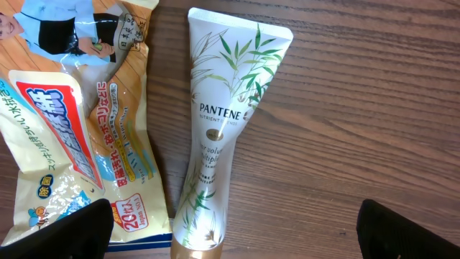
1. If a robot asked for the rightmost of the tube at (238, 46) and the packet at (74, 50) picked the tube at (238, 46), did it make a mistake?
no
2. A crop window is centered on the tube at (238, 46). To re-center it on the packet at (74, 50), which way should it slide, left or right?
left
